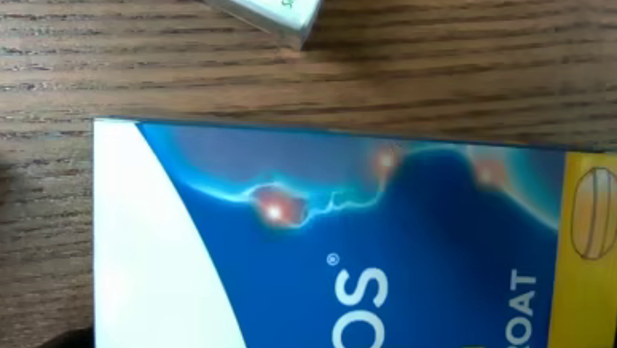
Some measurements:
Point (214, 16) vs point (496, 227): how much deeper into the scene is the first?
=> Point (214, 16) is 23 mm farther back.
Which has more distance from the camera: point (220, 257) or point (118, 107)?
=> It's point (118, 107).
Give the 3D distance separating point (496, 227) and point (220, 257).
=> Approximately 41 mm.
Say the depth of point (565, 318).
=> I'd say 77 mm.
